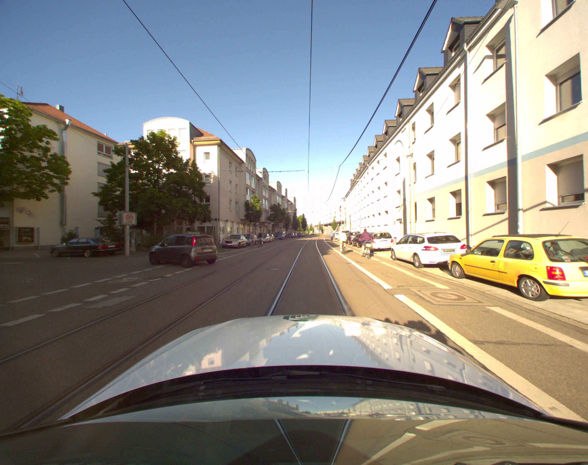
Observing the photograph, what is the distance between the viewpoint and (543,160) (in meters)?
7.72

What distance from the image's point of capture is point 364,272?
8.32 m

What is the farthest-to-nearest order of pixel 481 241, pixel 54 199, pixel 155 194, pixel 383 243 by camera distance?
1. pixel 54 199
2. pixel 155 194
3. pixel 383 243
4. pixel 481 241

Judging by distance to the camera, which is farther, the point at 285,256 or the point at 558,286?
the point at 285,256

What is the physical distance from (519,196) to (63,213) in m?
39.1

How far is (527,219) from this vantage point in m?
8.30

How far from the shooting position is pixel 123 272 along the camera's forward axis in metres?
8.80

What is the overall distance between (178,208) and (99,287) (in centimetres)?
1410

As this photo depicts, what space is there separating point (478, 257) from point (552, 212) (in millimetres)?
3910

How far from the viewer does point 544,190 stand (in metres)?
7.71

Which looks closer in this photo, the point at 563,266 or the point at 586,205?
the point at 563,266

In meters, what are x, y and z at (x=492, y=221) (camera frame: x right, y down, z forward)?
(8.73, -0.44, 9.90)

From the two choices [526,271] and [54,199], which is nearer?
[526,271]

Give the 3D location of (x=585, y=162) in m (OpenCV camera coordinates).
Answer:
(8.52, -2.00, 6.52)

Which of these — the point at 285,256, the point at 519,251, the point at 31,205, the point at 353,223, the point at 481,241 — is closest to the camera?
the point at 519,251

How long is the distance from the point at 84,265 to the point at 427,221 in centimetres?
2032

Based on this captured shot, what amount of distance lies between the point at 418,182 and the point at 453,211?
14.8 ft

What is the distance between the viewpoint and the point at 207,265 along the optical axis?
34.4 feet

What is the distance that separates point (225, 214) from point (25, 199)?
17777 millimetres

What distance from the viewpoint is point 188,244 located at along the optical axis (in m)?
9.86

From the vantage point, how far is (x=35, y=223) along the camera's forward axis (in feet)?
75.9

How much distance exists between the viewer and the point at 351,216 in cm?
4932

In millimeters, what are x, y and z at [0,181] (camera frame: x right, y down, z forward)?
(-24826, -4092, 18357)
